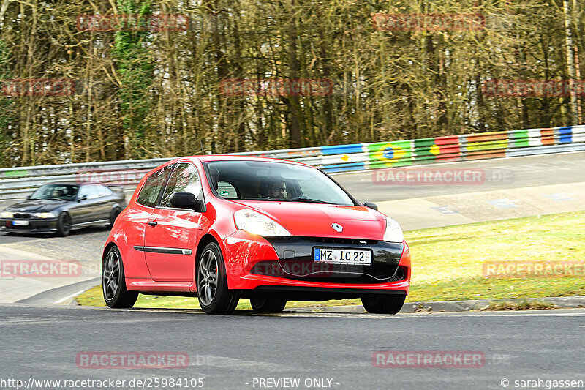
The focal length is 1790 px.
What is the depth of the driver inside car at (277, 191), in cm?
1807.8
